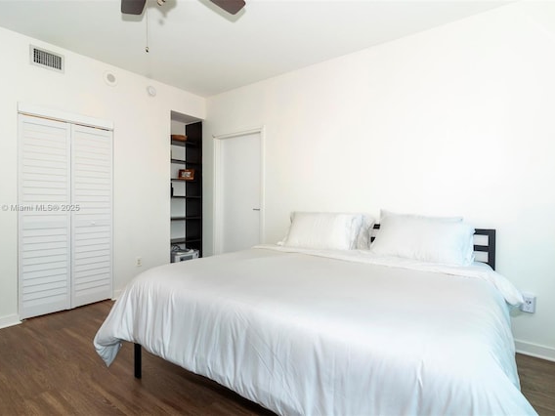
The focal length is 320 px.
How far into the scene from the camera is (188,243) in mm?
4667

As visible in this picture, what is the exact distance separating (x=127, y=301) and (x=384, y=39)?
296 cm

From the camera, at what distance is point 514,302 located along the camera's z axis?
184cm

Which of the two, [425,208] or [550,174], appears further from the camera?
[425,208]

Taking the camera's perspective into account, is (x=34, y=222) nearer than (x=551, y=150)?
No

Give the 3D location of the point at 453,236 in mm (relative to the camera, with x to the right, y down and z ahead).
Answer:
(1208, 198, 2231)

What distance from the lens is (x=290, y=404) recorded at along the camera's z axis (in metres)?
1.21

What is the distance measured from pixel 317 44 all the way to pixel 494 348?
2798mm

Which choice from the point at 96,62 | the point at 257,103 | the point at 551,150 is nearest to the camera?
the point at 551,150

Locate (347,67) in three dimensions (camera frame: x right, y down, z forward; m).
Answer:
(0.69, -1.40, 3.20)

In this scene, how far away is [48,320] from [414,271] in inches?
122

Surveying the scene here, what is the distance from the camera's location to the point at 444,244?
7.27 ft

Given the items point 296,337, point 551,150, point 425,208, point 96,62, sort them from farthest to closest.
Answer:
point 96,62
point 425,208
point 551,150
point 296,337

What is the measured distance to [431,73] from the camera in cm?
273

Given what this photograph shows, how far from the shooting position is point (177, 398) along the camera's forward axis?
1721 millimetres

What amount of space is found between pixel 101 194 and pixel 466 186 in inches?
137

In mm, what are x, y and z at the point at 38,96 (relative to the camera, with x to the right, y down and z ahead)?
(-2215, -1036, 2873)

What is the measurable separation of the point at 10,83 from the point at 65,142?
0.62 meters

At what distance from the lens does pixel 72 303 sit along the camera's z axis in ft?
10.3

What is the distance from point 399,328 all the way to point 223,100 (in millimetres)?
3872

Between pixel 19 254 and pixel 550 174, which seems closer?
pixel 550 174

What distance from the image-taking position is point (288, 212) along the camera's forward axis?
367 centimetres

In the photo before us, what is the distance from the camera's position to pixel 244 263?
6.92 ft
